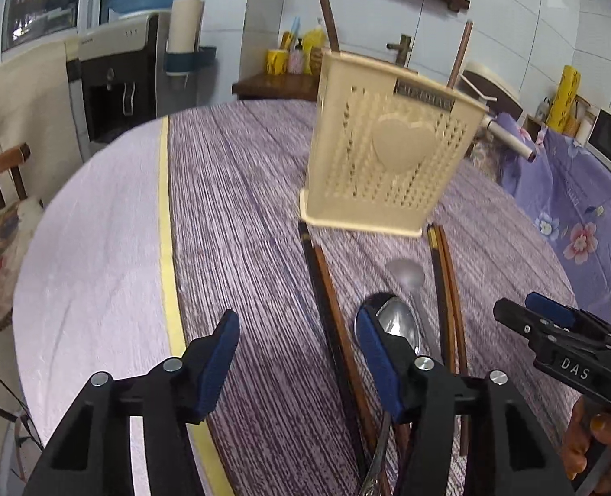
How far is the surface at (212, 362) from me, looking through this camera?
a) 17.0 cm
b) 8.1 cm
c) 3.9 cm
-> b) 8.1 cm
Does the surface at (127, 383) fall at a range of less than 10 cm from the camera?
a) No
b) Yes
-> b) Yes
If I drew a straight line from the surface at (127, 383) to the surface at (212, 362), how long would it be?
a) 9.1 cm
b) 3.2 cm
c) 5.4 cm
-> b) 3.2 cm
